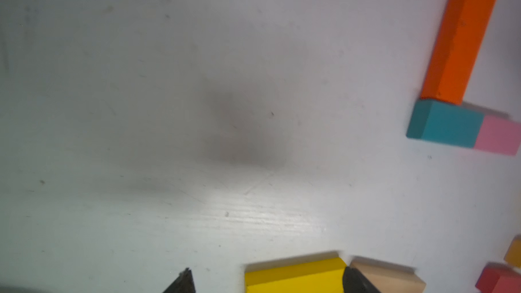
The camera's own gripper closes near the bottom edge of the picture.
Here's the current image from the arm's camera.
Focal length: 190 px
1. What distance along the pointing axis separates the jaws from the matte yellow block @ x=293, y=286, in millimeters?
Roughly 41 millimeters.
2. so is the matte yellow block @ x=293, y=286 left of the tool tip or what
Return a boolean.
false
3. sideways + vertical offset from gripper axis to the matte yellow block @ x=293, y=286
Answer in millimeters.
Right 17 millimeters, then down 66 millimeters.
